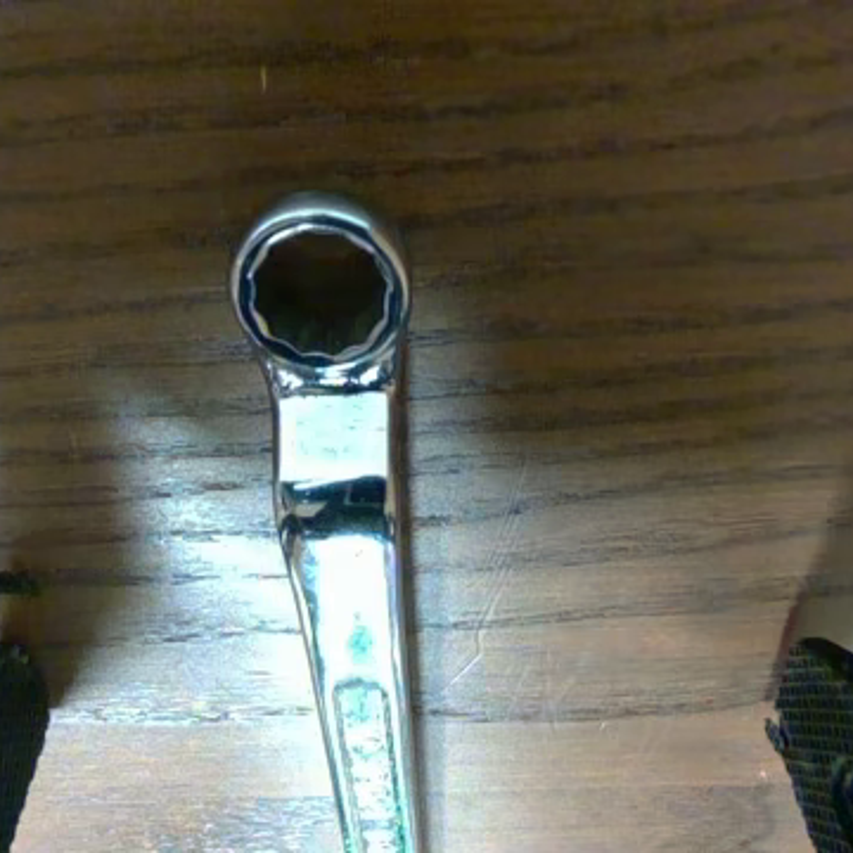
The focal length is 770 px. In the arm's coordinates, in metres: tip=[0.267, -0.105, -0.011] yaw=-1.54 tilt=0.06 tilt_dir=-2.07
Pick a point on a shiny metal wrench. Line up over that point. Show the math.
Shiny metal wrench: pixel (344, 522)
Spot straight below the gripper: (401, 705)
Gap right in the image ≈ -0.005 m
Gap up in the image ≈ 0.033 m
Image right, in the arm's axes = (cos(yaw), sin(yaw)) = (cos(-1.54), sin(-1.54)) = (0.031, -1.000)
Image up, in the arm's axes = (-sin(yaw), cos(yaw)) = (1.000, 0.031)
Move = gap right * image right + gap up * image up = -0.005 * (0.031, -1.000) + 0.033 * (1.000, 0.031) = (0.033, 0.006) m
Target = tip + move = (0.267, -0.105) + (0.033, 0.006) = (0.300, -0.099) m
Distance to move = sqrt(0.033^2 + 0.006^2) = 0.034 m
Lined up to begin with (within 0.02 m)? 0.034 >= 0.02, so no
